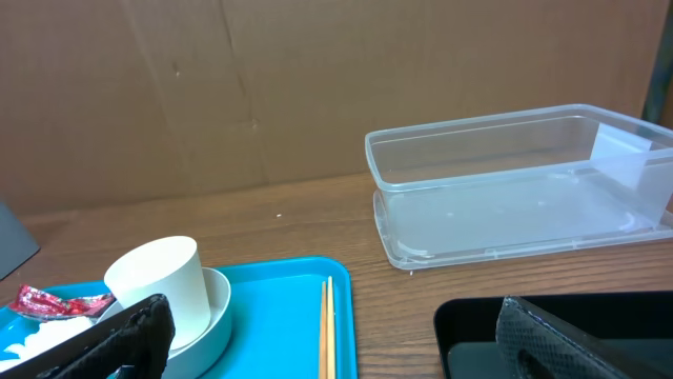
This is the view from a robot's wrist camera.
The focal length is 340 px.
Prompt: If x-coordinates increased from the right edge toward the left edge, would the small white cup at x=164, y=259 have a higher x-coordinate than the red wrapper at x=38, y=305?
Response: no

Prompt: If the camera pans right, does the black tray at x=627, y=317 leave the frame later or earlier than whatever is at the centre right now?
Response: later

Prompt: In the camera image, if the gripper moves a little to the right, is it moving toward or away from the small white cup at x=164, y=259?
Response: away from

